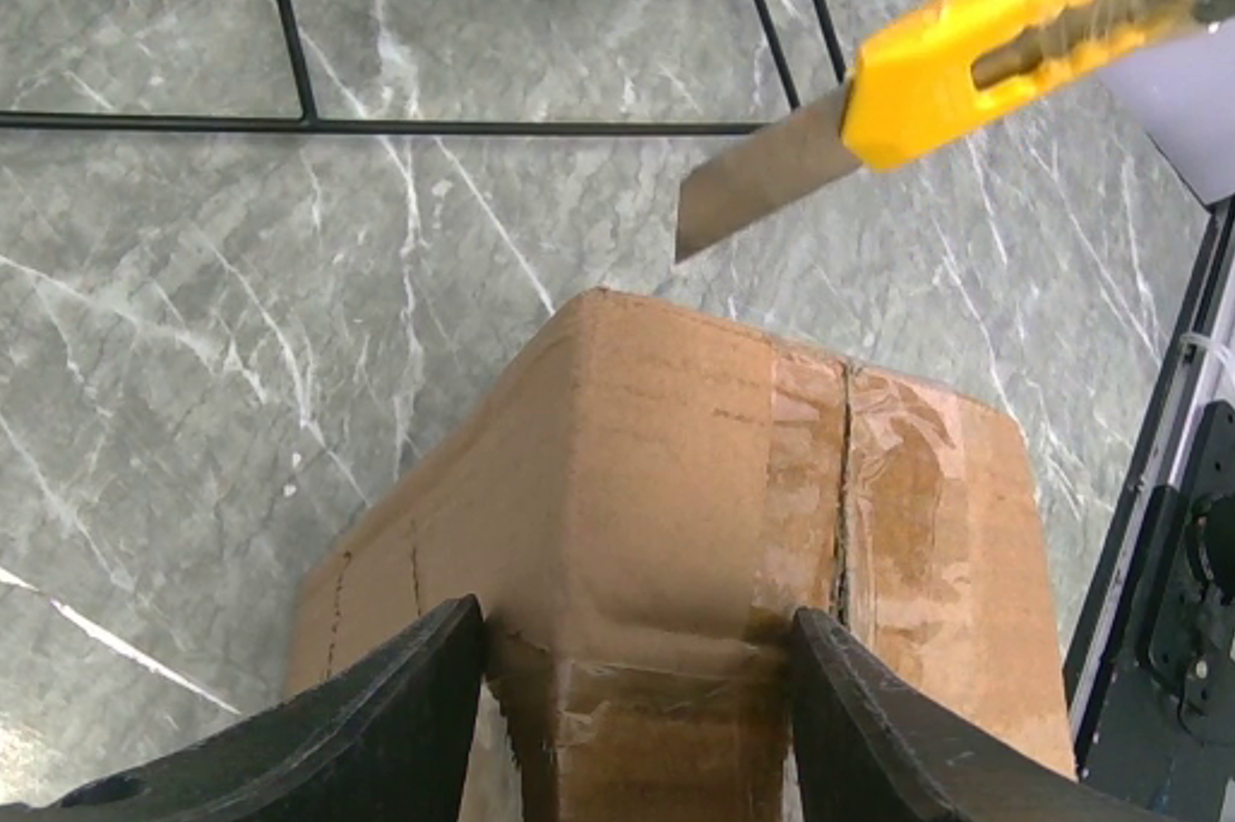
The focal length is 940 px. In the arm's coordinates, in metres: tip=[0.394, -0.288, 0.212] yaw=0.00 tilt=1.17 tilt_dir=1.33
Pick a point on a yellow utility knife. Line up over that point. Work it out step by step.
Yellow utility knife: pixel (1065, 6)
Where the gripper would land: (632, 627)
Gap right in the image ~ 0.020 m
Gap up in the image ~ 0.070 m
Image right, in the arm's axes = (cos(yaw), sin(yaw)) = (cos(0.00), sin(0.00)) = (1.000, 0.000)
Image up, in the arm's axes = (-sin(yaw), cos(yaw)) = (0.000, 1.000)
Move = gap right * image right + gap up * image up = 0.020 * (1.000, 0.000) + 0.070 * (0.000, 1.000) = (0.020, 0.070) m
Target = tip + move = (0.394, -0.288) + (0.020, 0.070) = (0.414, -0.218) m
Distance to move = sqrt(0.020**2 + 0.070**2) = 0.073 m
Lined up already (within 0.02 m)? 0.073 >= 0.02, so no
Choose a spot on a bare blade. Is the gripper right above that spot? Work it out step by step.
Bare blade: pixel (798, 155)
Where the gripper would land: (632, 627)
Gap right in the image ~ 0.003 m
Gap up in the image ~ 0.062 m
Image right, in the arm's axes = (cos(yaw), sin(yaw)) = (cos(0.00), sin(0.00)) = (1.000, 0.000)
Image up, in the arm's axes = (-sin(yaw), cos(yaw)) = (0.000, 1.000)
Move = gap right * image right + gap up * image up = 0.003 * (1.000, 0.000) + 0.062 * (0.000, 1.000) = (0.003, 0.062) m
Target = tip + move = (0.394, -0.288) + (0.003, 0.062) = (0.397, -0.226) m
Distance to move = sqrt(0.003**2 + 0.062**2) = 0.062 m
Lined up (within 0.02 m)? 0.062 >= 0.02, so no
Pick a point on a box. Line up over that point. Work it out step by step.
Box: pixel (669, 479)
Where the gripper would land: (632, 627)
Gap right in the image ~ -0.004 m
Gap up in the image ~ 0.020 m
Image right, in the arm's axes = (cos(yaw), sin(yaw)) = (cos(0.00), sin(0.00)) = (1.000, 0.000)
Image up, in the arm's axes = (-sin(yaw), cos(yaw)) = (0.000, 1.000)
Move = gap right * image right + gap up * image up = -0.004 * (1.000, 0.000) + 0.020 * (0.000, 1.000) = (-0.004, 0.020) m
Target = tip + move = (0.394, -0.288) + (-0.004, 0.020) = (0.390, -0.268) m
Distance to move = sqrt((-0.004)**2 + 0.020**2) = 0.02040 m
Lined up already (within 0.02 m)? 0.02040 >= 0.02, so no
